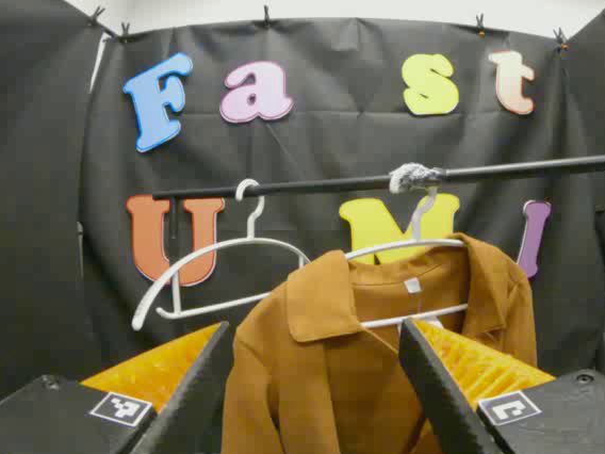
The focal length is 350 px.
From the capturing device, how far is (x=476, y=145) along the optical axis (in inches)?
32.81

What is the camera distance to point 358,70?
2.930ft

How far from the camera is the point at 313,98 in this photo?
2.966ft

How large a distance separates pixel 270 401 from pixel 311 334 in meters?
0.11

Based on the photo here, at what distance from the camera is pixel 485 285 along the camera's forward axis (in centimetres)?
32.8

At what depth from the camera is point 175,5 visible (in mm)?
1430

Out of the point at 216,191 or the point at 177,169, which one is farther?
the point at 177,169

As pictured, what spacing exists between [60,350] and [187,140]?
0.82 metres

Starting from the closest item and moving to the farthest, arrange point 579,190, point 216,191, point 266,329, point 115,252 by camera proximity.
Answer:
point 266,329, point 216,191, point 579,190, point 115,252

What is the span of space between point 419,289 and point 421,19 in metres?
1.01

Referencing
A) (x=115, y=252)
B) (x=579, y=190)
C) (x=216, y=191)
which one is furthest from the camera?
(x=115, y=252)

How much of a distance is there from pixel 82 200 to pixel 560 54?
1.63 meters

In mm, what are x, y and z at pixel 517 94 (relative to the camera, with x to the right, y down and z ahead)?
(637, -424, 791)

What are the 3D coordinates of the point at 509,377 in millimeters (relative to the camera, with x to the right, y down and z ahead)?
(65, 59, 86)

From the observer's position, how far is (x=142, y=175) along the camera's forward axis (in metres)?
0.96

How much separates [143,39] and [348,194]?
3.203ft

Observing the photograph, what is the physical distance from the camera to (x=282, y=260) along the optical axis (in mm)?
893

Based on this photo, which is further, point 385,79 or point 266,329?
point 385,79

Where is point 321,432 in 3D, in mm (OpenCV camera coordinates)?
(14, 235, 284)

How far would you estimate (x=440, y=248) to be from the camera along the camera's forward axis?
14.18 inches

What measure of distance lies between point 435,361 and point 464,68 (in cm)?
104.6

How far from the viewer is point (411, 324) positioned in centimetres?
14.6
